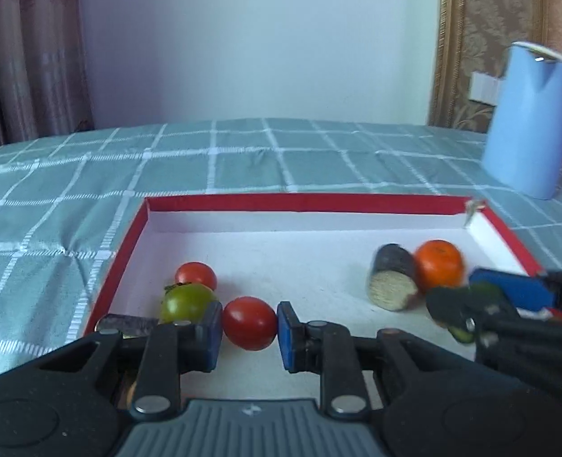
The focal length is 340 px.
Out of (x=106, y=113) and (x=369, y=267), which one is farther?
(x=106, y=113)

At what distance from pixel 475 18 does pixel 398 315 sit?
0.997 meters

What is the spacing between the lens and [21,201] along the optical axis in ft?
1.022

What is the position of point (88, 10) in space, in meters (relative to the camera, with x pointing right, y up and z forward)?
(-0.683, 0.806, 0.881)

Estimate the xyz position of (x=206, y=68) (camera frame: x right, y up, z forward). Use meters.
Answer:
(-0.240, 0.538, 1.014)

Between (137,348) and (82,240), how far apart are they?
220 millimetres

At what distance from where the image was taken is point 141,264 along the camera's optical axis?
9.28 inches

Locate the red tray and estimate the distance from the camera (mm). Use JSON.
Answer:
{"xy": [306, 203], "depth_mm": 284}

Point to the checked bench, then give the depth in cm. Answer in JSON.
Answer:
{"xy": [36, 194], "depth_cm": 32.6}

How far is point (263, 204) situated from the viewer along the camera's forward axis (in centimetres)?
28.0

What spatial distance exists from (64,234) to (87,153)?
0.692ft

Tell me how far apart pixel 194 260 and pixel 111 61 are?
1125 millimetres

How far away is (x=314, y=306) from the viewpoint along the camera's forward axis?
22.1cm

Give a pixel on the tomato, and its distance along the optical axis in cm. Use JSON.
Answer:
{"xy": [250, 322], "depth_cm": 13.8}

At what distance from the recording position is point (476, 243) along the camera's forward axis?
293 mm

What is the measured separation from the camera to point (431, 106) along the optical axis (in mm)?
903

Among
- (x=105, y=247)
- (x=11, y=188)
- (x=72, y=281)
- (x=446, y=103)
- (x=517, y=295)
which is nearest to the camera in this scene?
(x=517, y=295)

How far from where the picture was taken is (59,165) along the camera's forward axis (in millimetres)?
395

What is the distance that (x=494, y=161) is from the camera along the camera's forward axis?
456mm

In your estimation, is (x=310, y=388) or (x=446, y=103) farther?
(x=446, y=103)
